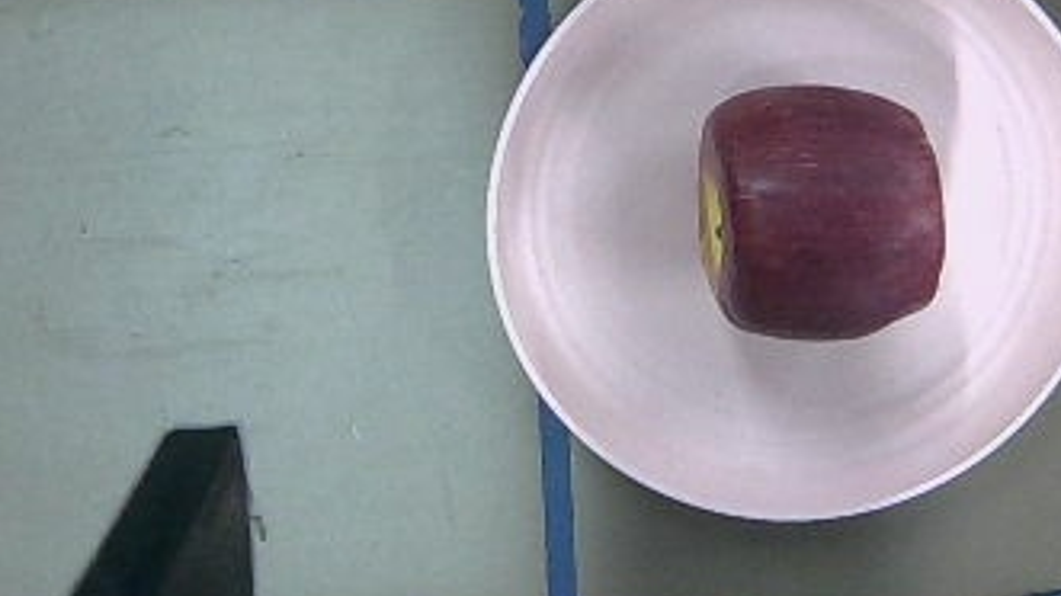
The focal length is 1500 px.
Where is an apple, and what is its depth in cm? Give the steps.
Position in the image: (822, 203)
Opposite edges: (822, 88), (822, 338)
Size in the image = 338 - 88 = 250 px
Physical size ≈ 7.2 cm
Distance from the camera = focal length * physical size / size in the image = 1500 * 7.2 / 250 = 43.2 cm
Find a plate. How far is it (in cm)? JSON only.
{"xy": [742, 424], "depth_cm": 49.8}
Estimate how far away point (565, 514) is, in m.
0.512
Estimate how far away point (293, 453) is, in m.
0.505
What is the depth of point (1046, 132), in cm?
47.5
